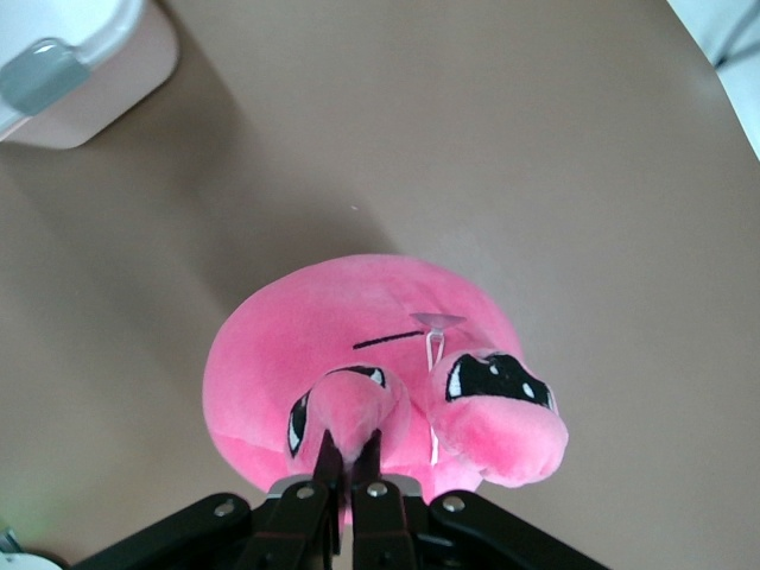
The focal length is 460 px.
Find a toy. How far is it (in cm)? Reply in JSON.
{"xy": [356, 344], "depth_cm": 28.2}
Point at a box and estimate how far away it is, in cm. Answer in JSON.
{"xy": [84, 71], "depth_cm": 36.7}
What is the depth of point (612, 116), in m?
0.490
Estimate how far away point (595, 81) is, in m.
0.487
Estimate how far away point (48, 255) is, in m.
0.515
